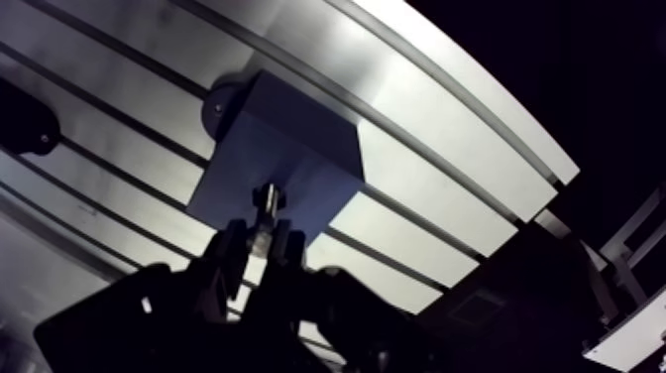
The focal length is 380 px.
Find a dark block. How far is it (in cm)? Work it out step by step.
Pixel: (287, 145)
Edges: (222, 139), (341, 208)
Span in pixels = √((341 - 222)² + (208 - 139)²) = 138 px
Actual span ≈ 7.3 cm
Distance from the camera = focal length × actual span / span in pixels = 380 × 7.3 / 138 = 20.1 cm
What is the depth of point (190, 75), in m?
0.231
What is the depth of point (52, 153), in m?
0.263
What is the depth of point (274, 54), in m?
0.231
